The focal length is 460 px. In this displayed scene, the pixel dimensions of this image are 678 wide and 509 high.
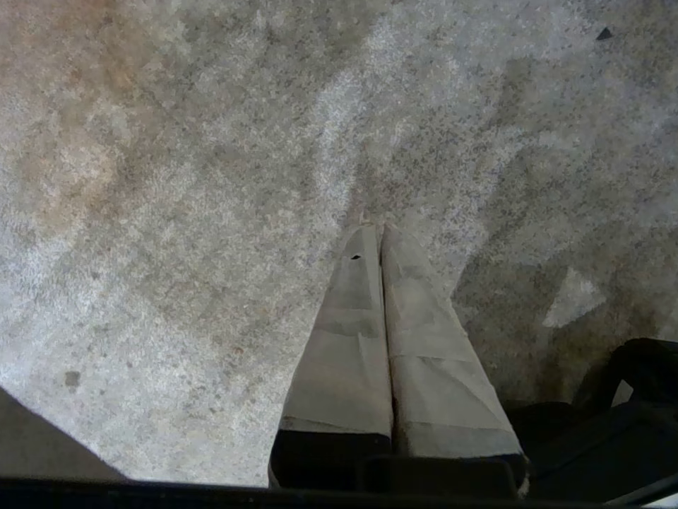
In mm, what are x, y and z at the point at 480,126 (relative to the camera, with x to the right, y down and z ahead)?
(137, -124, 447)

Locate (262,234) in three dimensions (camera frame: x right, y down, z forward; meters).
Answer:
(-0.080, -0.020, 0.474)

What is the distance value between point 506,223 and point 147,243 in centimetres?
37.4

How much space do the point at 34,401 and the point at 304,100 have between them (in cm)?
46.5

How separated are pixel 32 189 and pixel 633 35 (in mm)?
605

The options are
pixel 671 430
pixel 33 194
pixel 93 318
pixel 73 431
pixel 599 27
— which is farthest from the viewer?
pixel 73 431

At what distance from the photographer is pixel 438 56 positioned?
0.432m

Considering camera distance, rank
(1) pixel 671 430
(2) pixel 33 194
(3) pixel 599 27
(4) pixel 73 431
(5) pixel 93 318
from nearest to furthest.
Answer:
(1) pixel 671 430 < (3) pixel 599 27 < (2) pixel 33 194 < (5) pixel 93 318 < (4) pixel 73 431

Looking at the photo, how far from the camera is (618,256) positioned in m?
0.476

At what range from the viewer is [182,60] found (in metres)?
0.435

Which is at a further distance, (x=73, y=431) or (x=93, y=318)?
(x=73, y=431)

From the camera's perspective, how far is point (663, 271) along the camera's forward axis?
0.479 meters

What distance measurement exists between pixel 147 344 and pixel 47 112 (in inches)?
10.21

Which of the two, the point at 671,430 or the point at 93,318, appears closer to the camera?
the point at 671,430

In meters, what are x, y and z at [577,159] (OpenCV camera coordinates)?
(0.235, -0.093, 0.453)

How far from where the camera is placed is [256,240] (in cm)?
47.5

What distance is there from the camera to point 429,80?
0.437 meters

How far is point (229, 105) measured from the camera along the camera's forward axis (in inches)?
17.50

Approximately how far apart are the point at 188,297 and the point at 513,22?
42.1 cm

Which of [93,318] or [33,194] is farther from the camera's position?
[93,318]

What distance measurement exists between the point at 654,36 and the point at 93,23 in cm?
52.2

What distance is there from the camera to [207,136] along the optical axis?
1.481 ft

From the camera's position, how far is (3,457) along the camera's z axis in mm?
545
